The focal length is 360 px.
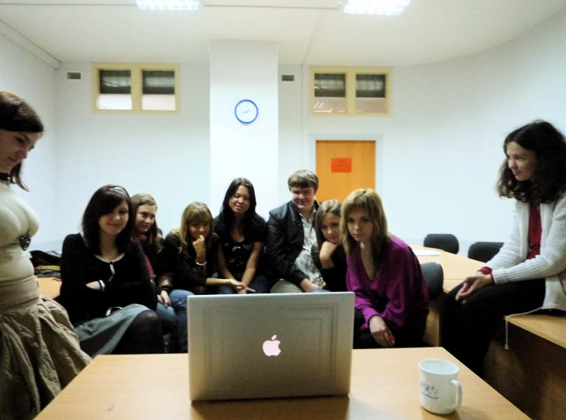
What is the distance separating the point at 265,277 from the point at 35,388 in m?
1.57

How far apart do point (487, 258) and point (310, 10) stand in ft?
9.59

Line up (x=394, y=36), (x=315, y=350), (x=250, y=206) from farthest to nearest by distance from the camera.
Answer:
(x=394, y=36) → (x=250, y=206) → (x=315, y=350)

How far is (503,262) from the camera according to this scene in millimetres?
1902

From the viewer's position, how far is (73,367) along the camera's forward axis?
5.02ft

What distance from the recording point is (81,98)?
490 centimetres

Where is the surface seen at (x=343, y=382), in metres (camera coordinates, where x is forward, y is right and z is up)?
(0.94, 0.16, -0.45)

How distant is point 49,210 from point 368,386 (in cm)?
502

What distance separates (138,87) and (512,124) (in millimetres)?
4786

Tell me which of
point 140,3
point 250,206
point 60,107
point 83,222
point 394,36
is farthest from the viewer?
point 60,107

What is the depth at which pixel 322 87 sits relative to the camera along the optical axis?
203 inches

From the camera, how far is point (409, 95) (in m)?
5.11

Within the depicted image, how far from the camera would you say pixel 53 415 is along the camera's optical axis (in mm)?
856

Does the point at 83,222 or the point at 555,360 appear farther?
the point at 83,222

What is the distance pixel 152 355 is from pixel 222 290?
128 centimetres

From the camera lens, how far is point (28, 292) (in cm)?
147

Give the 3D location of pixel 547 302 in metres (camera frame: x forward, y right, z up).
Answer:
(1.66, 1.21, -0.42)

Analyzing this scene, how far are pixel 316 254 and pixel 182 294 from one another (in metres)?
0.94

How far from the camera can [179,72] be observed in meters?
4.94

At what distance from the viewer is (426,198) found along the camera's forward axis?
5.16m

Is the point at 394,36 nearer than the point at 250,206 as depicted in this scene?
No

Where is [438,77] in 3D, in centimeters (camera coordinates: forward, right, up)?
(500, 215, 183)

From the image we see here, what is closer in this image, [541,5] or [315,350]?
[315,350]
